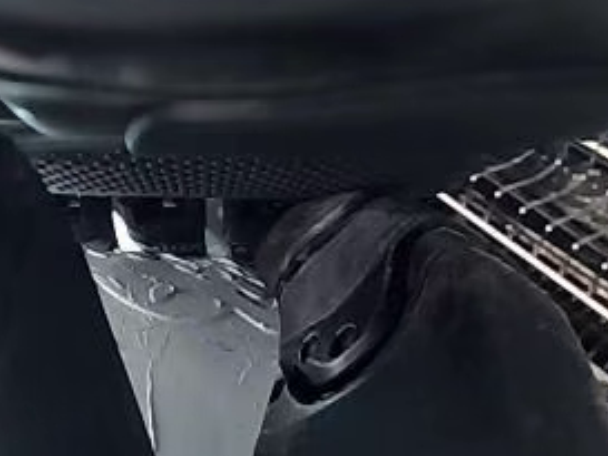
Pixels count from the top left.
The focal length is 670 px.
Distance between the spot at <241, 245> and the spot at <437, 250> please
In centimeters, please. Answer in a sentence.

The spot at <241, 245> and the spot at <437, 250> are 3.0 cm apart.

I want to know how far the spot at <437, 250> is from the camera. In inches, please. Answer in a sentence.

The distance from the camera to the spot at <437, 250> is 2.9 in.

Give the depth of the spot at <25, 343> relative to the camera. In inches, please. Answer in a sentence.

The spot at <25, 343> appears at a camera distance of 2.0 in.

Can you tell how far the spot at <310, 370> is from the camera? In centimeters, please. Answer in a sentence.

The spot at <310, 370> sits 7.2 cm from the camera.

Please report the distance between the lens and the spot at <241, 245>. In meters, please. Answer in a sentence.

From the viewpoint of this photo, the spot at <241, 245> is 0.094 m away.

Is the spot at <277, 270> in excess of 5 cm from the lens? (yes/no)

yes

